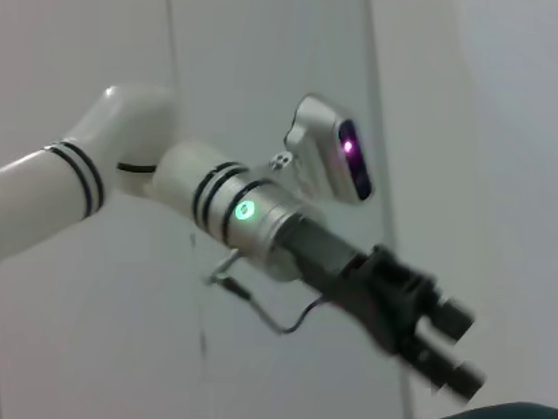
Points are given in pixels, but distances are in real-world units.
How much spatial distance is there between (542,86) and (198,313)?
31.22 inches

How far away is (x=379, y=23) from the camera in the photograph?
1.439 metres

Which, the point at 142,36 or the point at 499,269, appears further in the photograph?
the point at 142,36

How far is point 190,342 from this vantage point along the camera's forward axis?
57.96 inches

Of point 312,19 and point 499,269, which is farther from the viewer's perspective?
point 312,19

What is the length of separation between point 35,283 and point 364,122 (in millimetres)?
658

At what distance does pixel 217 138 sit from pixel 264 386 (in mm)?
460

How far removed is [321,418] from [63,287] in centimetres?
52.0

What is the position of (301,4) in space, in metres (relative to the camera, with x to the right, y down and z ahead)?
(0.043, -0.375, 1.507)

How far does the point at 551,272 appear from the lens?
910 millimetres

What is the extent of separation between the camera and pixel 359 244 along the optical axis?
148.1 centimetres

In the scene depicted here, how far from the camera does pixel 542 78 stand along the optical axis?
90.3cm

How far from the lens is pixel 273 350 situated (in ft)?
4.835

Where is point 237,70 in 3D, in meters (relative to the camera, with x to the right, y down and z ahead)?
(-0.075, -0.254, 1.500)

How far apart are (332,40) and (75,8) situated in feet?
1.515

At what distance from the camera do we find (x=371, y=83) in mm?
1501

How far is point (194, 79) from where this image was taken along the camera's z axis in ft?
4.913

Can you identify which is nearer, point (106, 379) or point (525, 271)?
point (525, 271)

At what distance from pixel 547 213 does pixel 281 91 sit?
698mm

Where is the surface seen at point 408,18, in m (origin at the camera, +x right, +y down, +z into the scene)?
(0.209, -0.308, 1.311)

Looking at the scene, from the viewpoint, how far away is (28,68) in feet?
4.892
